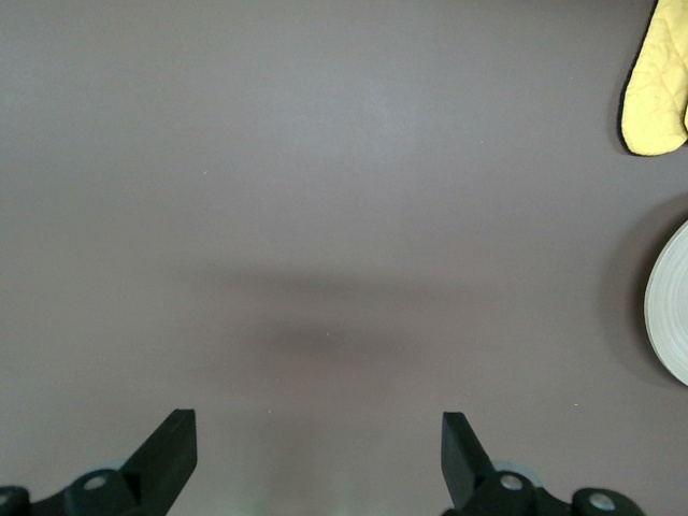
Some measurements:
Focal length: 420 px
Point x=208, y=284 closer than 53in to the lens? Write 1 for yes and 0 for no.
1
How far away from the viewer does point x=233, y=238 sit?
22.6in
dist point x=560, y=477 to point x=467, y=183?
18.8in
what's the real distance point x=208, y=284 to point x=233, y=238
3.0in
